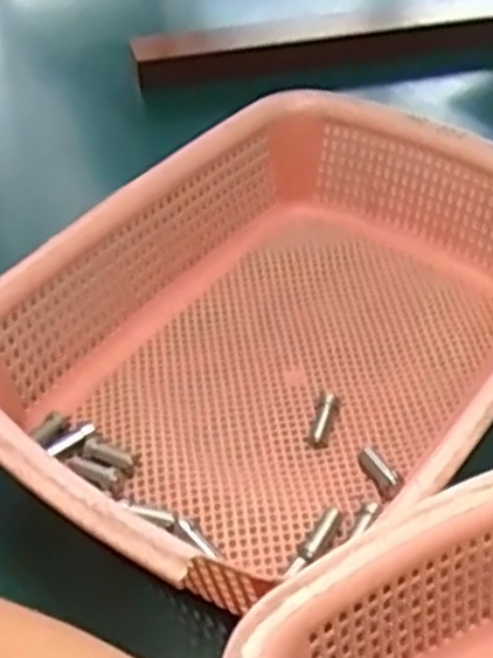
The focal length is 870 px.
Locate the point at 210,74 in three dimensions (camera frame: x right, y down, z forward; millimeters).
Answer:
(-27, -192, 654)

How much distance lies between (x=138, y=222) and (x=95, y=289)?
1.67 inches

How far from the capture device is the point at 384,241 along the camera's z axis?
50.0 cm

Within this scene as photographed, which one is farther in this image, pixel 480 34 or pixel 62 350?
pixel 480 34

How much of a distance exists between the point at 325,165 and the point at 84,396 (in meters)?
0.192

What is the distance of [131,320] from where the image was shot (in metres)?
0.462

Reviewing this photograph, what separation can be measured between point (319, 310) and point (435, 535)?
7.71 inches

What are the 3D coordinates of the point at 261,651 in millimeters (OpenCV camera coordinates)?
(5, 100, 273)

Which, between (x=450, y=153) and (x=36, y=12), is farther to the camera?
(x=36, y=12)

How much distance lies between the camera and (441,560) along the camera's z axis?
0.304m

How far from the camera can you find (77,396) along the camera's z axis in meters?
0.438

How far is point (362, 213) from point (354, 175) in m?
0.023

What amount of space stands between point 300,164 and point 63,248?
0.164m

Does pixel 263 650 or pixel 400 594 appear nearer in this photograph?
pixel 263 650

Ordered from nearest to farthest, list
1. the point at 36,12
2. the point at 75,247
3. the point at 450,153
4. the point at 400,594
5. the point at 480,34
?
the point at 400,594
the point at 75,247
the point at 450,153
the point at 480,34
the point at 36,12

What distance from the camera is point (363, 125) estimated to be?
1.588ft

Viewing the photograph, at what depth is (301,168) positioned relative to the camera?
511 mm

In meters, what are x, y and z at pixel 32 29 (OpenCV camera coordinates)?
(-0.255, -0.356, 1.040)

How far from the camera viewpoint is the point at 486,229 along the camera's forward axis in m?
0.471

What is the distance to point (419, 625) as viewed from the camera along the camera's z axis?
320mm

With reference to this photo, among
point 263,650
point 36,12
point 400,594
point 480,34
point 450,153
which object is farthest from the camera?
point 36,12

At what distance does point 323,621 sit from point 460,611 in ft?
0.228

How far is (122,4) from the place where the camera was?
3.887ft
